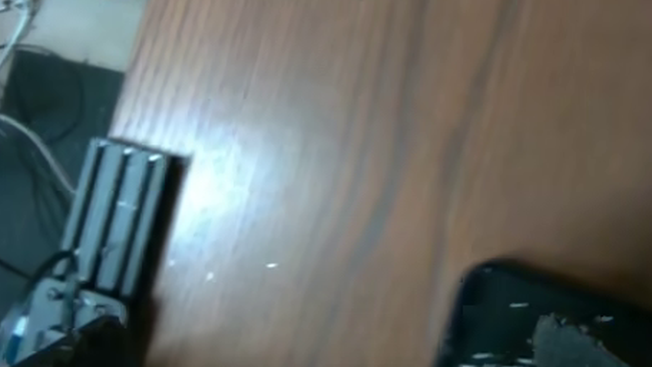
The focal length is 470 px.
(1) Estimate the true distance between the spot at pixel 245,2 and the spot at pixel 582,154. (Unit: m) Leave out the unit.
Solution: 0.266
(2) What's the depth to the spot at pixel 245,2? (Unit: m) Leave out the unit.
Solution: 0.348
(3) What's the length of the vector from the spot at pixel 154,16 to the spot at pixel 59,169? (Unit: m) Leave out the unit.
Solution: 0.978
(4) The spot at pixel 59,169 and the spot at pixel 589,58: which of them is farther from the lens?
Solution: spot at pixel 59,169
(5) What's the distance from my viewpoint to the spot at pixel 144,151? (Unit: m) Leave out the unit.
Solution: 0.345
(6) What's the depth to the spot at pixel 582,154? (Unit: m) Leave out the unit.
Solution: 0.317
